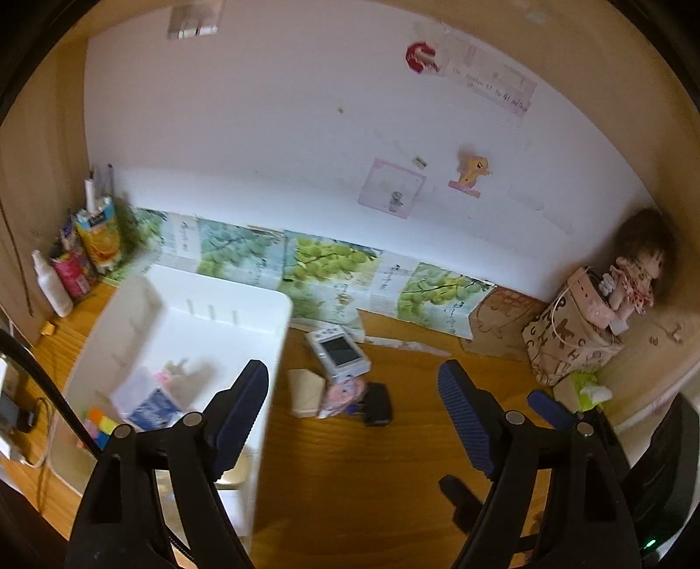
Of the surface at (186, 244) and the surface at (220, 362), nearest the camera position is the surface at (220, 362).
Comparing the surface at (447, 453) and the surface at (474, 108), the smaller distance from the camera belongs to the surface at (474, 108).
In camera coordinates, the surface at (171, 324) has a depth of 0.321 m.
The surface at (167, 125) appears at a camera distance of 0.243 m.
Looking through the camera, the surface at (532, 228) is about 0.315 m away.
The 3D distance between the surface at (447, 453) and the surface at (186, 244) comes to 0.516 m.
